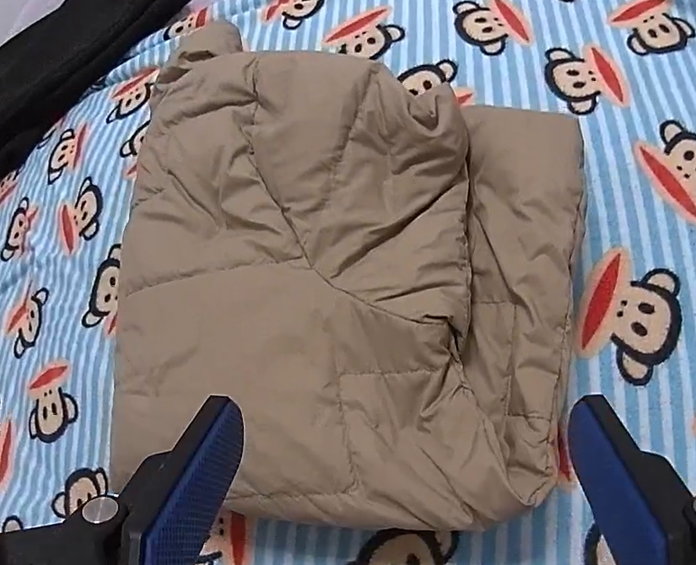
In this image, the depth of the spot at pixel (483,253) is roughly 0.262 m.
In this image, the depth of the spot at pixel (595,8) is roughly 0.400 m.
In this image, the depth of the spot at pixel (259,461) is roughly 0.233 m.
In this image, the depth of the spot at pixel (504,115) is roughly 0.285 m.
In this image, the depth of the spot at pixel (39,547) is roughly 0.069 m.
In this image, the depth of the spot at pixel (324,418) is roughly 0.232 m.
